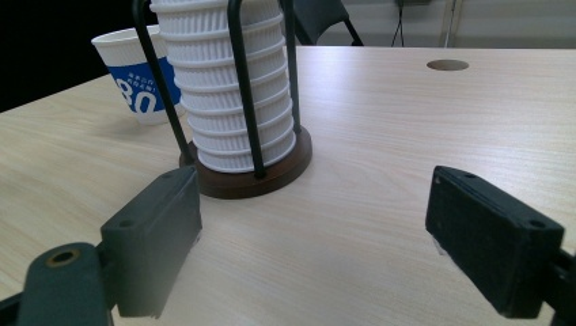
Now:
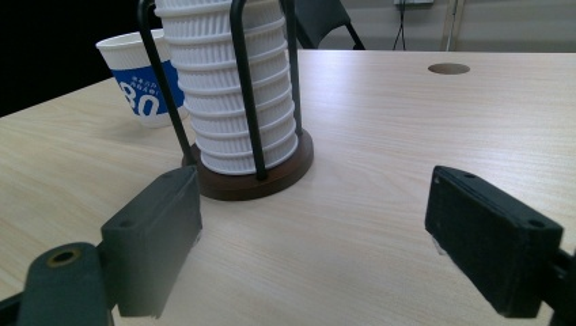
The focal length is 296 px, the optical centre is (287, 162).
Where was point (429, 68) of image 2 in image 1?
[428, 65]
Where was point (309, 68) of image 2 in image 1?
[307, 65]
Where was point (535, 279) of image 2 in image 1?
[536, 278]
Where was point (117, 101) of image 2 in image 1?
[114, 98]
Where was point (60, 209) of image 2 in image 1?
[57, 208]
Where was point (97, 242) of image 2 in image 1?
[96, 242]
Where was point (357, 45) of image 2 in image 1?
[356, 41]
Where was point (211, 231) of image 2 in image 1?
[210, 230]
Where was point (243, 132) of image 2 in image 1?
[241, 130]
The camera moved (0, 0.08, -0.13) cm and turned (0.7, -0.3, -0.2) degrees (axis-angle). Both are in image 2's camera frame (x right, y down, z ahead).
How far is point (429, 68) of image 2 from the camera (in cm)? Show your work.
Same point in image 1: (428, 65)
Lens distortion: small
Without the rotation = (428, 65) rotated by (-0.7, 0.3, 0.2) degrees = (430, 69)
Parallax in x = 430 - 429 = 1 px, too small to triangulate
Depth: about 39.4 cm
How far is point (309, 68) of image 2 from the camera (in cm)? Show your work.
Same point in image 1: (307, 65)
Lens distortion: small
Without the rotation = (307, 65) rotated by (-0.7, 0.3, 0.2) degrees = (309, 69)
Parallax in y = 69 - 68 = 1 px, too small to triangulate
Depth: about 45.0 cm
